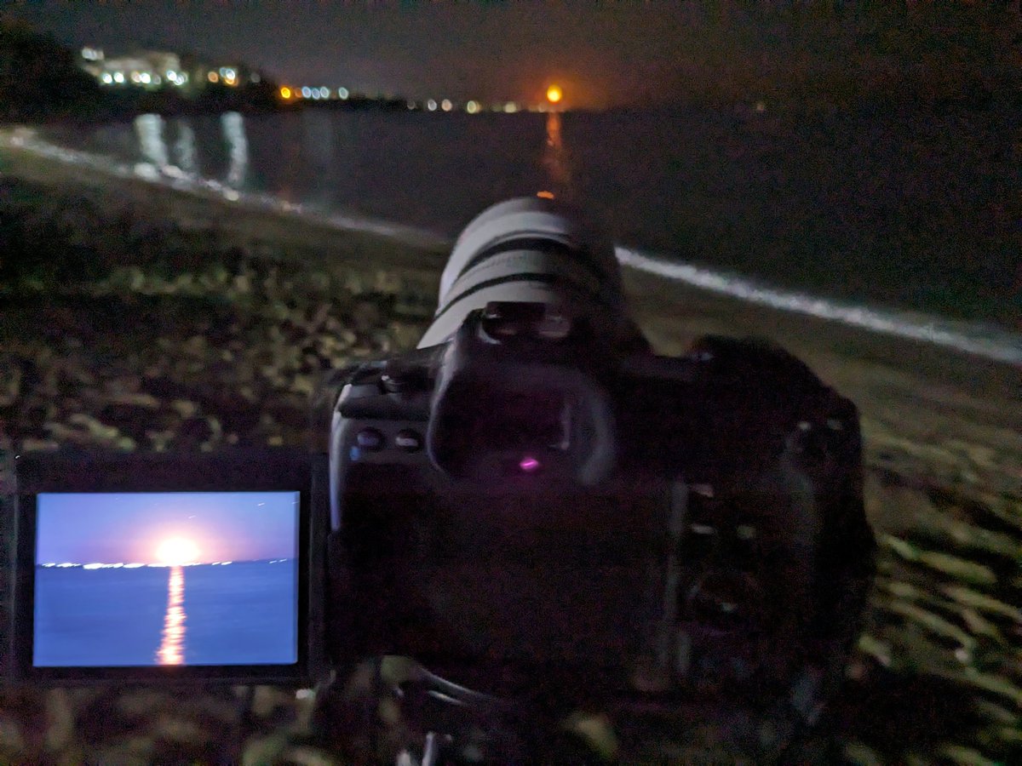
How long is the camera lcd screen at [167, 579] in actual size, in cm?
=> Looks like 7.4 cm.
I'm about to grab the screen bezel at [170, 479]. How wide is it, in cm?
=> I'd put it at 8.3 cm.
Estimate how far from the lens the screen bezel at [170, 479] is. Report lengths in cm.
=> Somewhere near 29.5 cm.
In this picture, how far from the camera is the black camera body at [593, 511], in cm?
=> Roughly 27.9 cm.
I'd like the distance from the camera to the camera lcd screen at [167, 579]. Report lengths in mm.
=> The camera is 316 mm from the camera lcd screen at [167, 579].
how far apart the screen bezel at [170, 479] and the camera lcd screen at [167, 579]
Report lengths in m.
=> roughly 0.038 m
